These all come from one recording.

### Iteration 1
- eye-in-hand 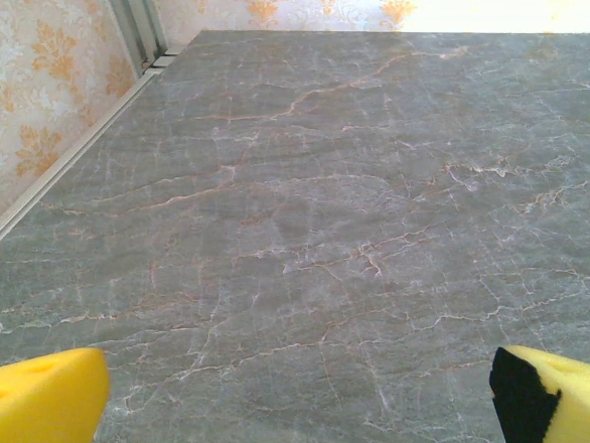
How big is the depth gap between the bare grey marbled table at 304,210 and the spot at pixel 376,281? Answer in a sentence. With the spot at pixel 376,281 set to zero depth, the bare grey marbled table at 304,210 sits at 0.038 m.
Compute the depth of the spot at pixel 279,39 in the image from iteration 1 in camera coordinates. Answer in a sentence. The estimated depth of the spot at pixel 279,39 in the image from iteration 1 from the camera is 0.419 m.

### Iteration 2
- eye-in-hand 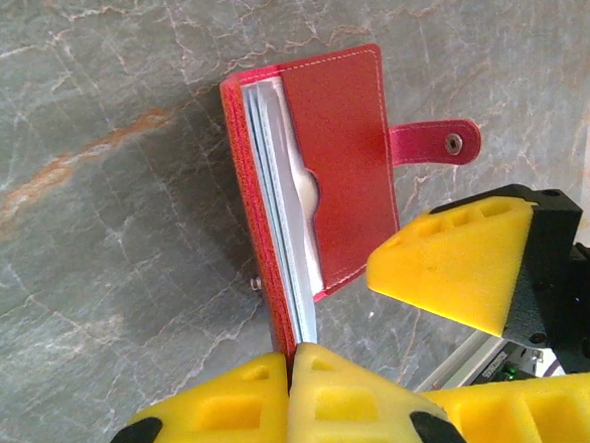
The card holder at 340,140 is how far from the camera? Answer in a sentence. In this image, the depth of the card holder at 340,140 is roughly 0.170 m.
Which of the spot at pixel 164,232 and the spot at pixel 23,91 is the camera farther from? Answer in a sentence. Looking at the spot at pixel 164,232 and the spot at pixel 23,91, the one further back is the spot at pixel 164,232.

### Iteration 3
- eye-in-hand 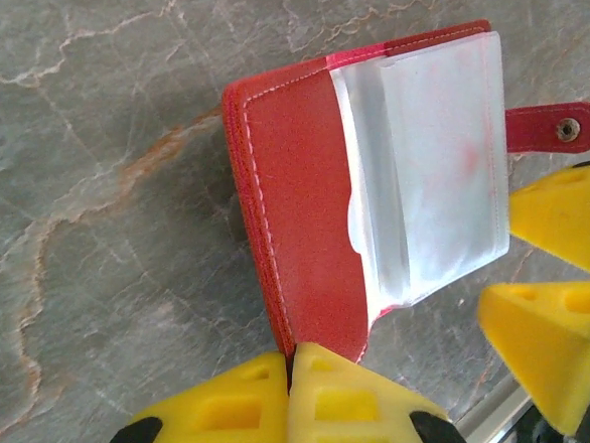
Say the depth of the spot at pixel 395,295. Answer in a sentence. As far as I can tell, the spot at pixel 395,295 is 0.152 m from the camera.
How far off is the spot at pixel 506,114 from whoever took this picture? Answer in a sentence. Measured from the camera, the spot at pixel 506,114 is 0.174 m away.
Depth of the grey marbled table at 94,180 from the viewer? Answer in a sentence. The distance from the camera to the grey marbled table at 94,180 is 0.095 m.
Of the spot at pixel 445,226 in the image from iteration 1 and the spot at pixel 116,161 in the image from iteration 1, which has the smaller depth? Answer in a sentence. Depth-wise, of the spot at pixel 445,226 in the image from iteration 1 and the spot at pixel 116,161 in the image from iteration 1, the nearer is the spot at pixel 445,226 in the image from iteration 1.

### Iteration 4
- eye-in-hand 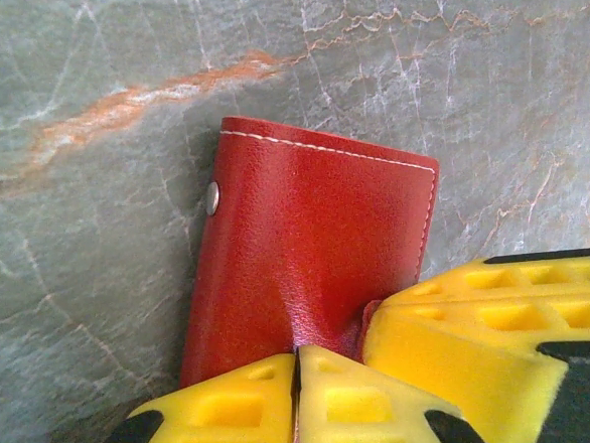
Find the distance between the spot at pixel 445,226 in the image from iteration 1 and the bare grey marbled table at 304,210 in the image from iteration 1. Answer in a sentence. A straight line from the spot at pixel 445,226 in the image from iteration 1 to the bare grey marbled table at 304,210 in the image from iteration 1 would be 0.081 m long.
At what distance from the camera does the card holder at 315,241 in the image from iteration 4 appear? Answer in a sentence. The camera is separated from the card holder at 315,241 in the image from iteration 4 by 0.088 m.
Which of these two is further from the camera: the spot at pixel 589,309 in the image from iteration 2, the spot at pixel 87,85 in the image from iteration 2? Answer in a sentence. Of the spot at pixel 589,309 in the image from iteration 2 and the spot at pixel 87,85 in the image from iteration 2, the one farther from the camera is the spot at pixel 589,309 in the image from iteration 2.
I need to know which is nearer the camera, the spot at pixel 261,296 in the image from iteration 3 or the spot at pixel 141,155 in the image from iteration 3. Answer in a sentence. Of the two, the spot at pixel 261,296 in the image from iteration 3 and the spot at pixel 141,155 in the image from iteration 3, the one nearest the camera is the spot at pixel 141,155 in the image from iteration 3.
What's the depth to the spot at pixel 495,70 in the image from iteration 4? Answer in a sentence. Looking through the camera, the spot at pixel 495,70 in the image from iteration 4 is about 0.168 m away.
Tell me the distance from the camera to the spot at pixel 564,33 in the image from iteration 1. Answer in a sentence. From where the picture was taken, the spot at pixel 564,33 in the image from iteration 1 is about 0.375 m away.
